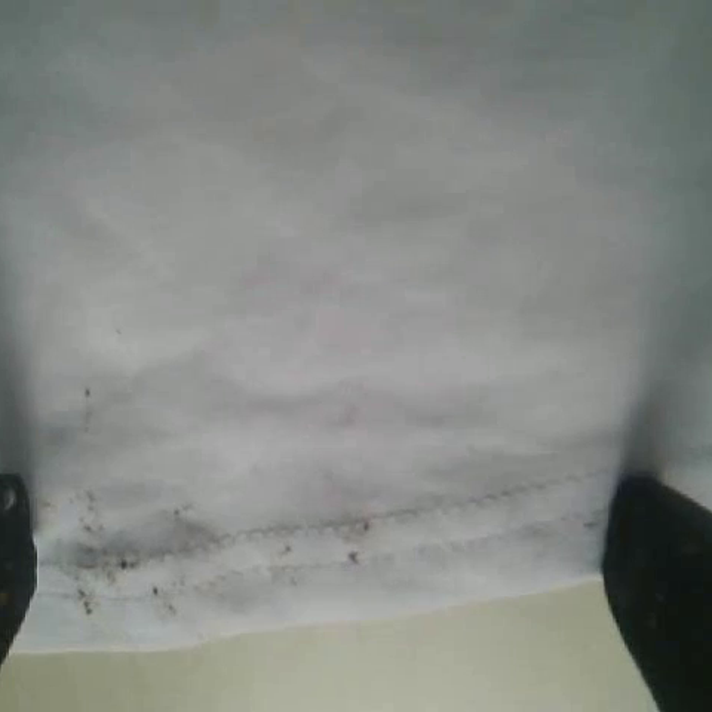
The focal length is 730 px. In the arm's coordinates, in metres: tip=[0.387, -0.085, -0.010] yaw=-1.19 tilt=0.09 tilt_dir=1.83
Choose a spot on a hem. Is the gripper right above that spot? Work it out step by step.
Hem: pixel (295, 551)
Spot straight below the gripper: (320, 508)
Gap right in the picture ≈ -0.004 m
Gap up in the picture ≈ -0.008 m
Picture right, in the arm's axes = (cos(yaw), sin(yaw)) = (cos(-1.19), sin(-1.19)) = (0.372, -0.928)
Picture up, in the arm's axes = (-sin(yaw), cos(yaw)) = (0.928, 0.372)
Move = gap right × picture right + gap up × picture up = -0.004 × (0.372, -0.928) + (-0.008) × (0.928, 0.372) = (-0.009, 0.001) m
Goal = tip + move = (0.387, -0.085) + (-0.009, 0.001) = (0.378, -0.084) m
Distance to move = √((-0.009)² + 0.001²) = 0.009 m
Lined up (within 0.02 m)? 0.009 < 0.02, so yes
